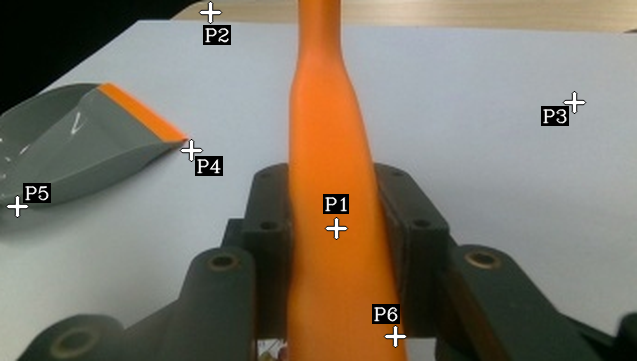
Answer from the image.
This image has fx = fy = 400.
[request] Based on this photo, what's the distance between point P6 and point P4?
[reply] Roughly 9.6 in
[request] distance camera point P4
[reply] Roughly 11.4 in
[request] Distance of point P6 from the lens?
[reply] Roughly 2.9 in
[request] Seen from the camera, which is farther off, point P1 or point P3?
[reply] Point P3
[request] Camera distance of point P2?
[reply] Roughly 21.4 in
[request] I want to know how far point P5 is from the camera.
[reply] Roughly 10.9 in
